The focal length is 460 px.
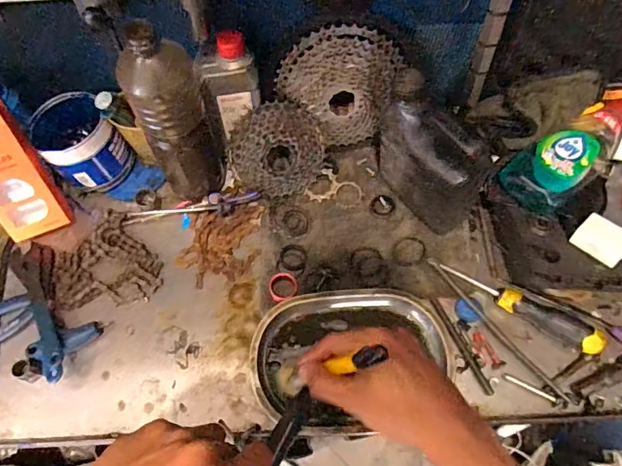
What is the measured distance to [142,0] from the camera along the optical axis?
1.472 ft

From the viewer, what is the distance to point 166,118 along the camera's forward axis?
0.469 m

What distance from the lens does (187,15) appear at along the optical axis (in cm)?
47.6

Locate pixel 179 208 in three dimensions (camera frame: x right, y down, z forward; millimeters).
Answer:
(-175, -33, 605)

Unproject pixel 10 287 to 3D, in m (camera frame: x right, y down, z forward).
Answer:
(-0.390, 0.070, 0.574)

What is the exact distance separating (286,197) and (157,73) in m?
0.251

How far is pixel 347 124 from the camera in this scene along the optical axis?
0.595 m

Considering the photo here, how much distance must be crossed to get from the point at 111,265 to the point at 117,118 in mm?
189

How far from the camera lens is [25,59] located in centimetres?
52.6

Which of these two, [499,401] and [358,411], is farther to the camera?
[499,401]

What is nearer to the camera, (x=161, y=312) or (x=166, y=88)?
(x=166, y=88)

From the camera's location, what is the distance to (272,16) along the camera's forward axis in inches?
20.25

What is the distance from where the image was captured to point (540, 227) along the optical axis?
0.539 meters

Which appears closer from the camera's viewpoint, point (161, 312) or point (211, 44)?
point (211, 44)

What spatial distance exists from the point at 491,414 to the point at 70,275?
0.530m

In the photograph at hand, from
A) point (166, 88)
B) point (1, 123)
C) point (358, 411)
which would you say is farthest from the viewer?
point (1, 123)

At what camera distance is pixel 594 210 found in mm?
536

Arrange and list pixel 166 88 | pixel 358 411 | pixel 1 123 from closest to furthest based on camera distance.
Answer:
pixel 358 411, pixel 166 88, pixel 1 123

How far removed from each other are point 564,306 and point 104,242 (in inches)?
22.44

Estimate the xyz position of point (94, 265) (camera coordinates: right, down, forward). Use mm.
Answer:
(-281, 42, 580)

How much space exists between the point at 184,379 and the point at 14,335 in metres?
0.219

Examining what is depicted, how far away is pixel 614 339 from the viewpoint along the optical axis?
55.0 cm

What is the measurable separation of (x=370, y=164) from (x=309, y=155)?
0.322 feet
